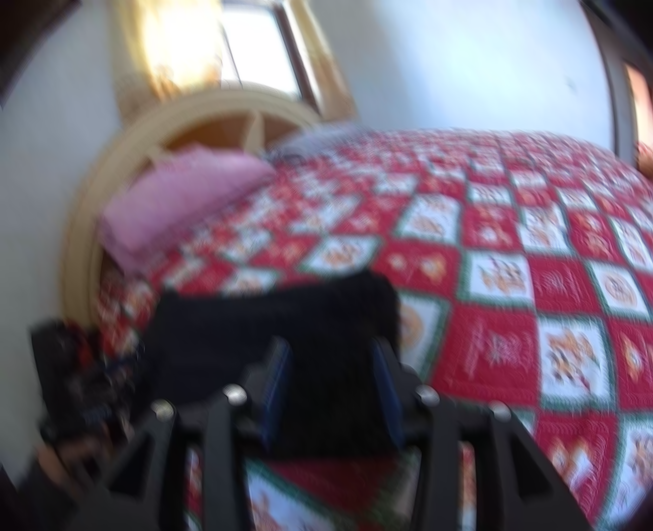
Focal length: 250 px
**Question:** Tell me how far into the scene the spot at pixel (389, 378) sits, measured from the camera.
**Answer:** 8.5 centimetres

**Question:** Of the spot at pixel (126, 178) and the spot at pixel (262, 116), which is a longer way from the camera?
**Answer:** The spot at pixel (262, 116)

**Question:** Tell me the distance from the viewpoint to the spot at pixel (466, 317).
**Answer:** 18.9 centimetres

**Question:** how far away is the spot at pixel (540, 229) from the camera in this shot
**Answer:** 25.0 centimetres

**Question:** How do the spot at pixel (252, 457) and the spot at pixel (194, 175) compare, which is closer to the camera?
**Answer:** The spot at pixel (252, 457)

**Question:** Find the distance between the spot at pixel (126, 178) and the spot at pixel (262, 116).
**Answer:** 78.9 centimetres

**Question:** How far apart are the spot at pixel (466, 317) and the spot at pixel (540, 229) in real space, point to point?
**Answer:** 21.4 centimetres

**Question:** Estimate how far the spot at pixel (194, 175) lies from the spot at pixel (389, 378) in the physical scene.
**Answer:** 72.2 centimetres

